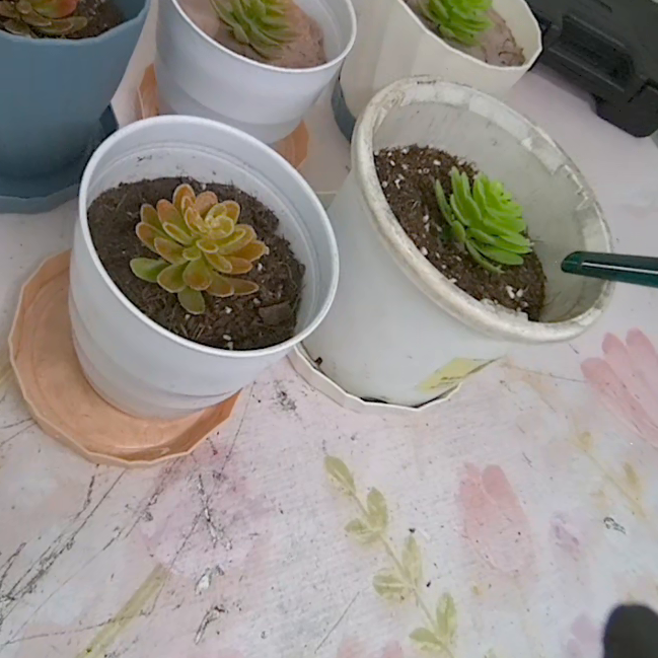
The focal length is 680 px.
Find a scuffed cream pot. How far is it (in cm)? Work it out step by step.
Position in the image: (378, 310)
Edge pixels: (333, 230), (611, 285)
Apparent size = sqrt((611 - 333)^2 + (285 - 230)^2) = 283 px
Actual size: about 15.8 cm
Distance from the camera = focal length * actual size / apparent size = 680 * 15.8 / 283 = 38.0 cm
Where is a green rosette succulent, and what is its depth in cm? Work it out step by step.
Position in the image: (480, 217)
Edge pixels: (449, 175), (521, 263)
Apparent size = sqrt((521 - 449)^2 + (263 - 175)^2) = 114 px
Actual size: about 6.5 cm
Distance from the camera = focal length * actual size / apparent size = 680 * 6.5 / 114 = 38.8 cm
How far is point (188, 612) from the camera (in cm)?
34.5
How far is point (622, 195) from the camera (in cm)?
70.7
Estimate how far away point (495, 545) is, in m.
0.433
